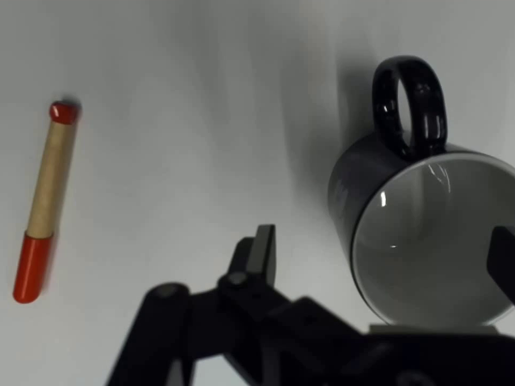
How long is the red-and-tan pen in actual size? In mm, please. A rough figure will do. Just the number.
134

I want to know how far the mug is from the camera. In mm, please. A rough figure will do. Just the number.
262

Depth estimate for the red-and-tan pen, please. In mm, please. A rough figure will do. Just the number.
251

